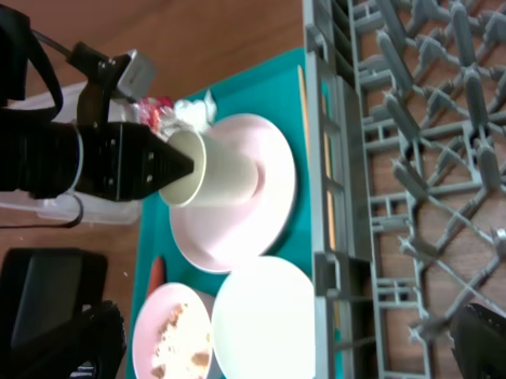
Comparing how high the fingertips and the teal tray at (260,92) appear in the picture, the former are lower.
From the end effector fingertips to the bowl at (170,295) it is 33.9cm.
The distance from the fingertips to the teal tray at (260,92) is 38.4cm.
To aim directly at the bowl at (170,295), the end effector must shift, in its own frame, down.
